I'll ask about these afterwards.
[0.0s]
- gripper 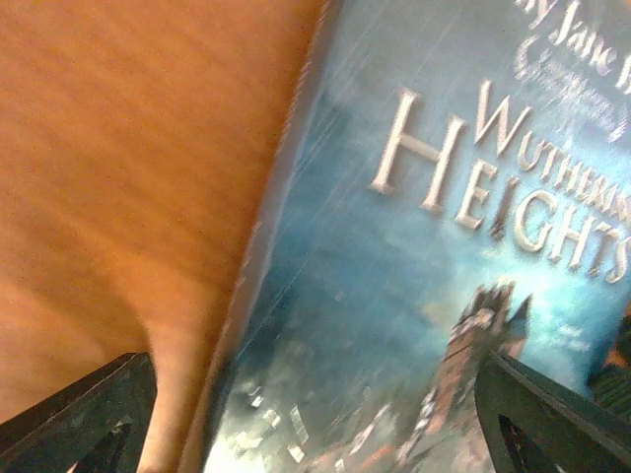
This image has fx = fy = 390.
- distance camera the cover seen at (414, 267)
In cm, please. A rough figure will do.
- Approx. 10 centimetres.
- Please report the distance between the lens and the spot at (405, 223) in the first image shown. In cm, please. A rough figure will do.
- Approx. 9 centimetres.
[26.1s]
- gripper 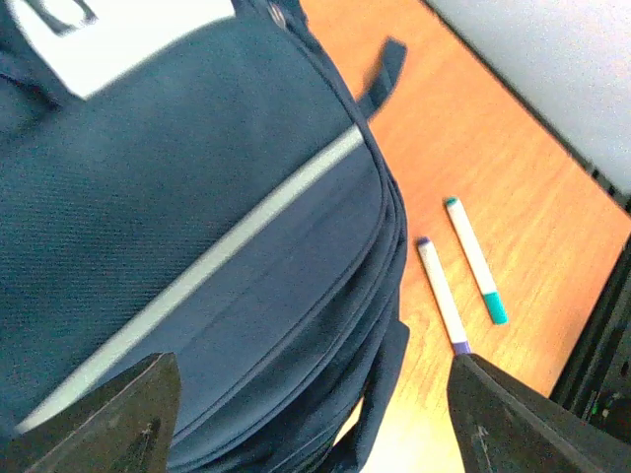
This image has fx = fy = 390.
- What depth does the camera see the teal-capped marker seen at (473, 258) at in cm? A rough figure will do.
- Approx. 35 centimetres.
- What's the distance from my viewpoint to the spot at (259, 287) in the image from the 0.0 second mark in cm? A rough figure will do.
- Approx. 8 centimetres.
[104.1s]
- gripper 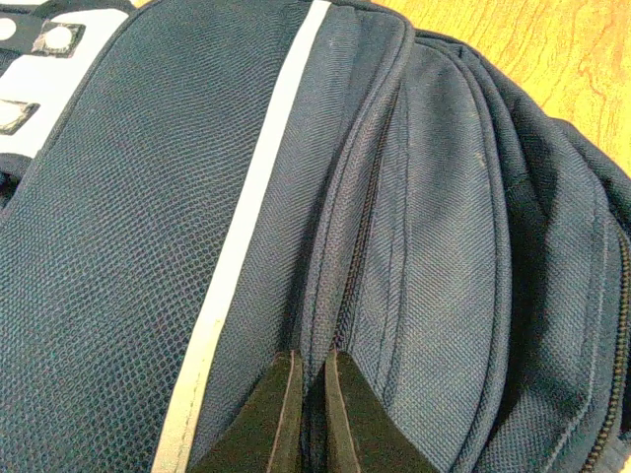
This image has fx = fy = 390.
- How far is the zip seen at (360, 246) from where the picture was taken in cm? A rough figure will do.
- Approx. 12 centimetres.
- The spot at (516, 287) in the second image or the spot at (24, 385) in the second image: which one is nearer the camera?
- The spot at (24, 385) in the second image.
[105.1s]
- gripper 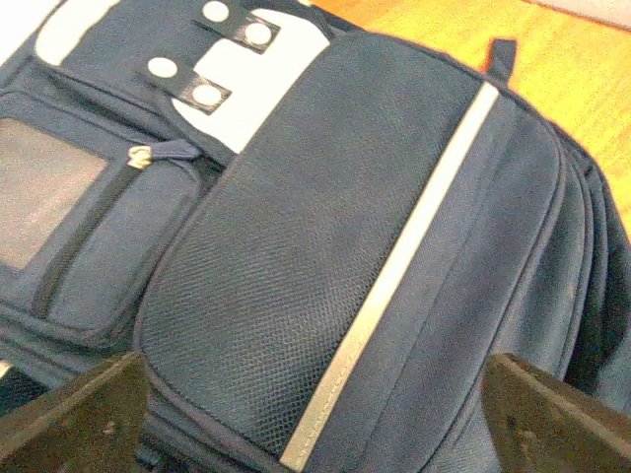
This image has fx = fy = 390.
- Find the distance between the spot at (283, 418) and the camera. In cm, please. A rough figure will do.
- Approx. 16 centimetres.
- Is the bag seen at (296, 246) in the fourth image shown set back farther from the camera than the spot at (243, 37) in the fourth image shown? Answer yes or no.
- No.
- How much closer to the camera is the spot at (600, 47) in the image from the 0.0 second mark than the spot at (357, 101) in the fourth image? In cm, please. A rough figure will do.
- 11 centimetres.
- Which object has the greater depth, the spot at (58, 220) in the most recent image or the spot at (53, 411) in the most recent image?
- The spot at (58, 220) in the most recent image.
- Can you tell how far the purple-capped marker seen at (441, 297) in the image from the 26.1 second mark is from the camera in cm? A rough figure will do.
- Approx. 33 centimetres.
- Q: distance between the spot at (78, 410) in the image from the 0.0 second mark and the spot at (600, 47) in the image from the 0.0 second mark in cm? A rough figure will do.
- Approx. 16 centimetres.
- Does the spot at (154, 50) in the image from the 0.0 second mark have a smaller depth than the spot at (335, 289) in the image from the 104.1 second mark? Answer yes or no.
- Yes.
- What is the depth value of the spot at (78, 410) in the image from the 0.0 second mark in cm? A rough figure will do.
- Approx. 7 centimetres.
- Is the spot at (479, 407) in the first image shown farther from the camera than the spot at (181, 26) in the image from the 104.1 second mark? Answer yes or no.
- No.
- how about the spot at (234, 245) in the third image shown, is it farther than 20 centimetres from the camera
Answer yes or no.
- No.
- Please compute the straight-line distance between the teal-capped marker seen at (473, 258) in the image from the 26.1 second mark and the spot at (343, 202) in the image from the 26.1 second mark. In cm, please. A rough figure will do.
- Approx. 17 centimetres.
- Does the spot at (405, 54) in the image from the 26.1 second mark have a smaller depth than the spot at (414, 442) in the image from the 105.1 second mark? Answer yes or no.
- No.
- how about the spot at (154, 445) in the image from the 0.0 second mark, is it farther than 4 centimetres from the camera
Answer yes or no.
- Yes.
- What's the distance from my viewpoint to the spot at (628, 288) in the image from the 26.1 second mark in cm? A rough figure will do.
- Approx. 40 centimetres.
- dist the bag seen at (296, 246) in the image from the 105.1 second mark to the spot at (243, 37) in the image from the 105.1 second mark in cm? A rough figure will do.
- Approx. 16 centimetres.
